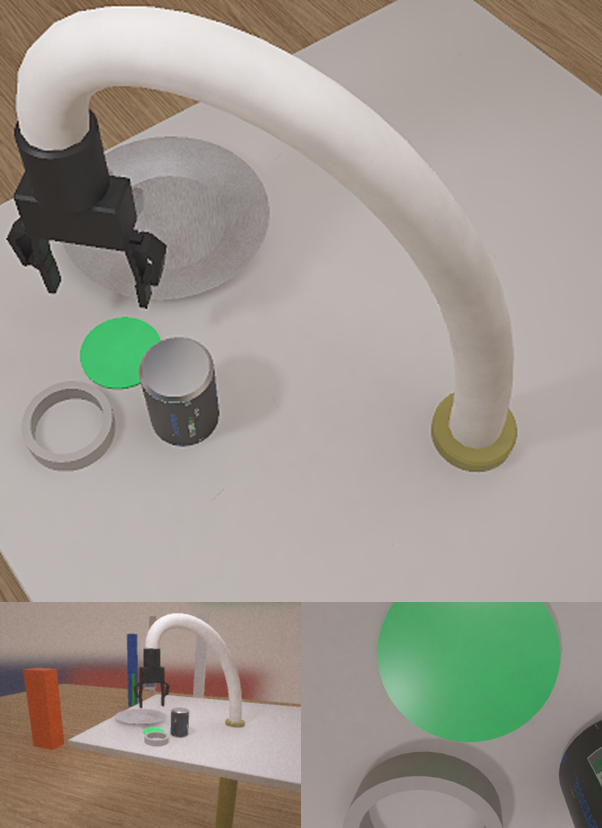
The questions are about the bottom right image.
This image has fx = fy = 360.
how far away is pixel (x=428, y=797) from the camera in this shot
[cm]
22.6 centimeters.
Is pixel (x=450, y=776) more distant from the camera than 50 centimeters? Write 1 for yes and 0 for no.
0
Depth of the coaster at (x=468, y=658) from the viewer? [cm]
Roughly 18.0 centimeters from the viewpoint.
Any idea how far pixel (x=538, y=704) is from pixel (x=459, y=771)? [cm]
5.7 centimeters or so.
